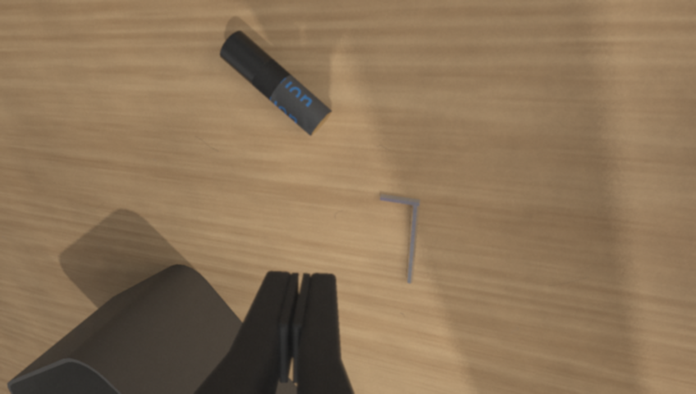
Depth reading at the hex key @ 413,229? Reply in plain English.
From where the picture was taken, the hex key @ 413,229 is about 177 mm away.
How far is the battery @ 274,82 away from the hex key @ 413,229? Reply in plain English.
The hex key @ 413,229 lies at a distance from the battery @ 274,82 of about 89 mm.
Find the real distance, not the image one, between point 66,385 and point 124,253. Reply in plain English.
As the crow flies, point 66,385 to point 124,253 is 103 mm.
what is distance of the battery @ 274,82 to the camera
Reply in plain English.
The distance from the camera to the battery @ 274,82 is 153 mm.
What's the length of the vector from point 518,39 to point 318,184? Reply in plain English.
As the crow flies, point 518,39 to point 318,184 is 104 mm.
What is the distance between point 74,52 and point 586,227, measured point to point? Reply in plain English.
The vector from point 74,52 to point 586,227 has a length of 258 mm.
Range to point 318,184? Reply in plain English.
From the viewpoint of this photo, point 318,184 is 186 mm away.
